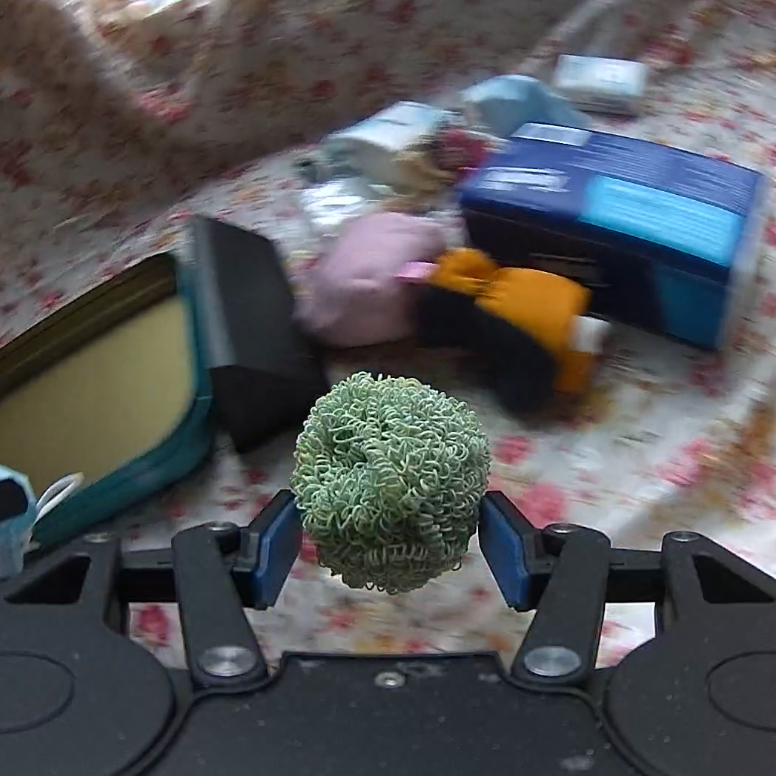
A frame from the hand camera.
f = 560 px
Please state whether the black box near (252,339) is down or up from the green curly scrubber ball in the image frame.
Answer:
Up
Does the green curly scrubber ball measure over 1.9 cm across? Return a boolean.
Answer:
True
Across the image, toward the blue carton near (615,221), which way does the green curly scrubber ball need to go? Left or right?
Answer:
Right
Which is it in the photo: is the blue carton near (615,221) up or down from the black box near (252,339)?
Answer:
Up
